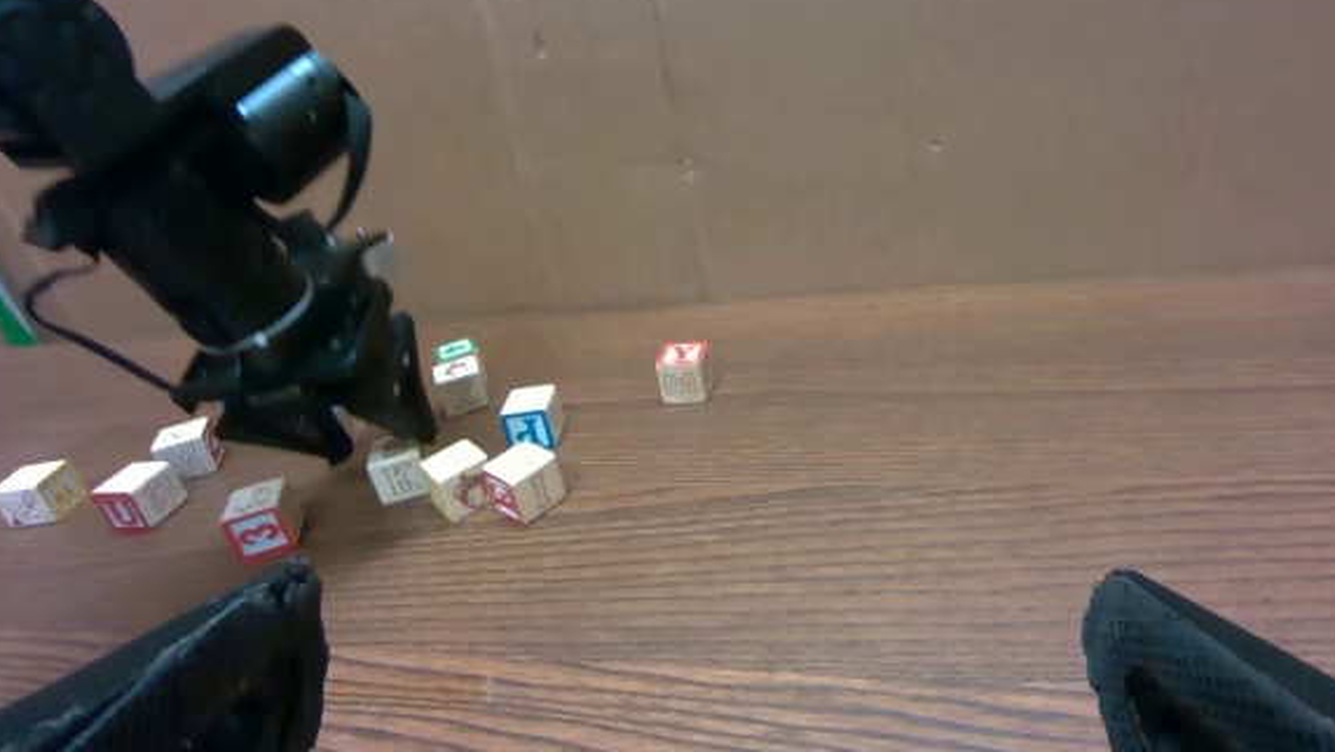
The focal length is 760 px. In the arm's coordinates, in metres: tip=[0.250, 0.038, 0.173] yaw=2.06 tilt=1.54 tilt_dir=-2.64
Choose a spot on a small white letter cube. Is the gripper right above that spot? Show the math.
Small white letter cube: pixel (453, 469)
Going straight down, the gripper lands: below the picture
Error right in the picture: about -0.181 m
Error up in the picture: about 0.274 m
Picture right, in the arm's axes = (cos(yaw), sin(yaw)) = (cos(2.06), sin(2.06)) = (-0.470, 0.883)
Picture up, in the arm's axes = (-sin(yaw), cos(yaw)) = (-0.883, -0.470)
Move = error right * picture right + error up * picture up = -0.181 * (-0.470, 0.883) + 0.274 * (-0.883, -0.470) = (-0.157, -0.289) m
Goal = tip + move = (0.250, 0.038) + (-0.157, -0.289) = (0.093, -0.251) m
Length of the move = sqrt((-0.157)^2 + (-0.289)^2) = 0.329 m
Lined up (within 0.02 m)? 0.329 >= 0.02, so no
